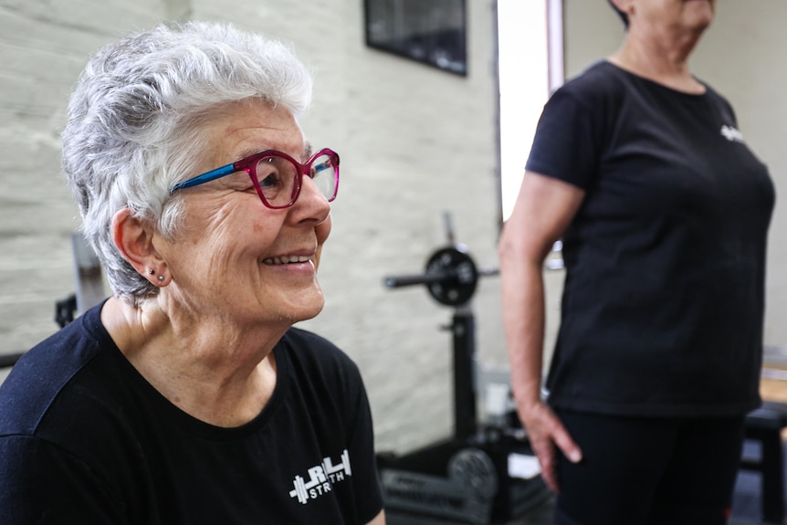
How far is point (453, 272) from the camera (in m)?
2.662
